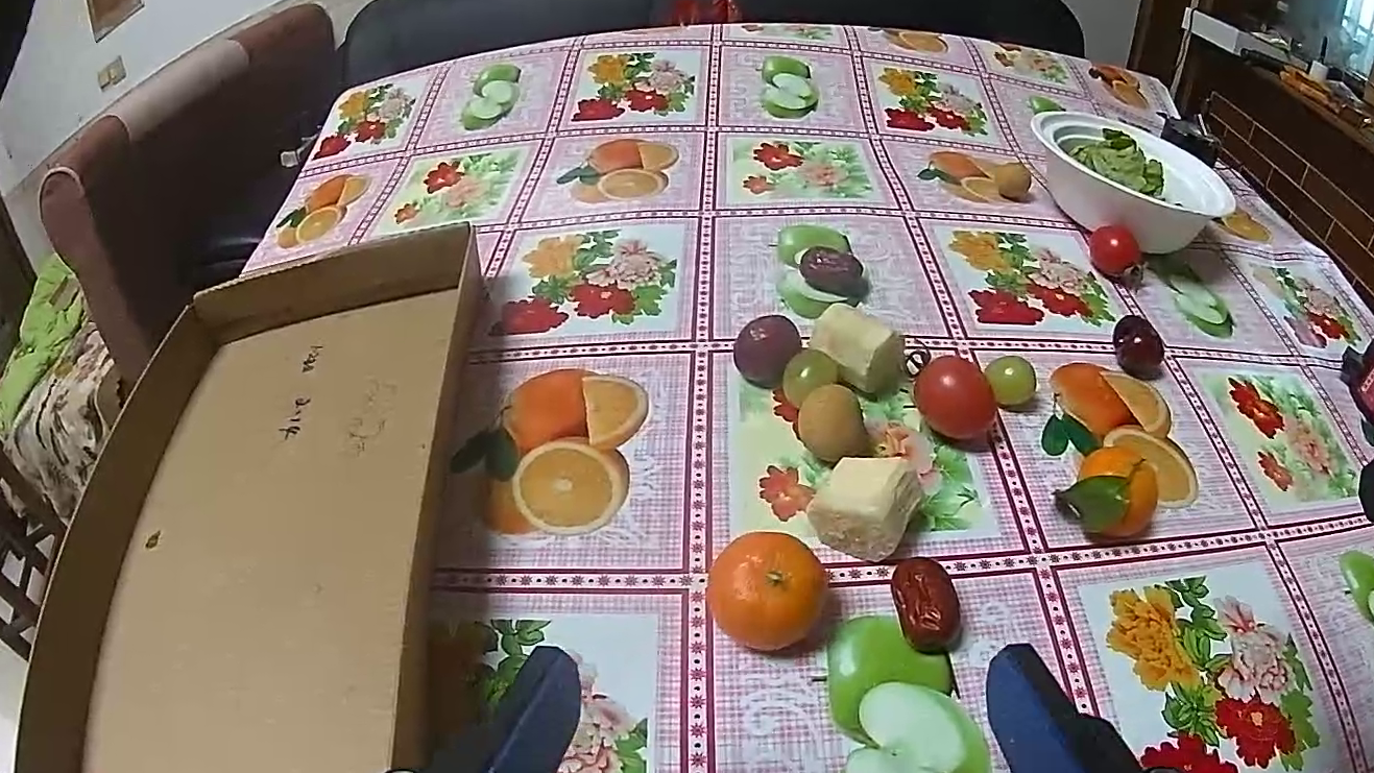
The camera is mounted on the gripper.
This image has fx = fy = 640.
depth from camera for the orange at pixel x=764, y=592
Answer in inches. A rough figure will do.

I'd say 7 in.

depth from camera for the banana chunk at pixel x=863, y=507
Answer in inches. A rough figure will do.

I'd say 8 in.

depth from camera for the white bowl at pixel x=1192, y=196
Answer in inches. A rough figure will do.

I'd say 14 in.

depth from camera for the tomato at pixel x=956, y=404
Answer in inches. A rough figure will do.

I'd say 9 in.

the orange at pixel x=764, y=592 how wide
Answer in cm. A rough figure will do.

Approximately 3 cm.

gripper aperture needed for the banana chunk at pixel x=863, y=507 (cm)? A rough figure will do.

Maybe 3 cm.

